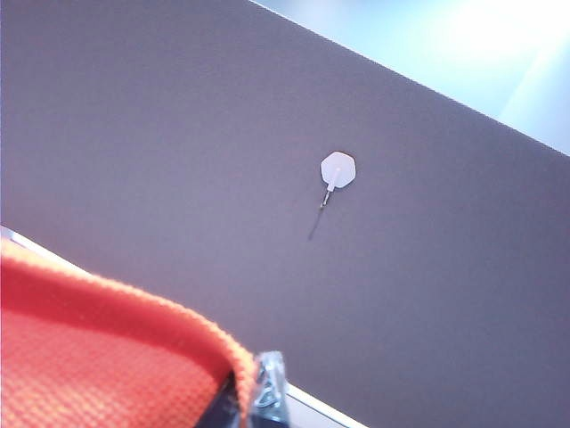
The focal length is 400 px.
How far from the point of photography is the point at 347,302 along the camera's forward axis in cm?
39.2

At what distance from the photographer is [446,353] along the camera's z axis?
0.385m

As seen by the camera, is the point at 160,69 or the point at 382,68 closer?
the point at 382,68

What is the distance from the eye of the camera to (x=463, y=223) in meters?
0.346

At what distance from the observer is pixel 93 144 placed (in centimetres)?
40.1

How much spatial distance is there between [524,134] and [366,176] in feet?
0.408

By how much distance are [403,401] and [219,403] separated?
15.10 inches

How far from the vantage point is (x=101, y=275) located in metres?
0.448

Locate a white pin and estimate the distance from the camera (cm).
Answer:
(337,169), 35.6 cm

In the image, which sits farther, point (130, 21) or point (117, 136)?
point (117, 136)

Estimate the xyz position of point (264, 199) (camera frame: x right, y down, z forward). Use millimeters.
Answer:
(-25, -13, 379)

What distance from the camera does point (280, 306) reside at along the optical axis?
409mm

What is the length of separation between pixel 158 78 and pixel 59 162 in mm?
145

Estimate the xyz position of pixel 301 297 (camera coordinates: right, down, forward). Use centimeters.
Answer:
(1.1, 8.4, 40.1)

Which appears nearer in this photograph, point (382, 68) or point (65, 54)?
point (382, 68)

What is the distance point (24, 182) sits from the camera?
17.02 inches

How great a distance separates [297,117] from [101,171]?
0.209 m

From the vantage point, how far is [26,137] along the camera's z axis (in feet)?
1.363
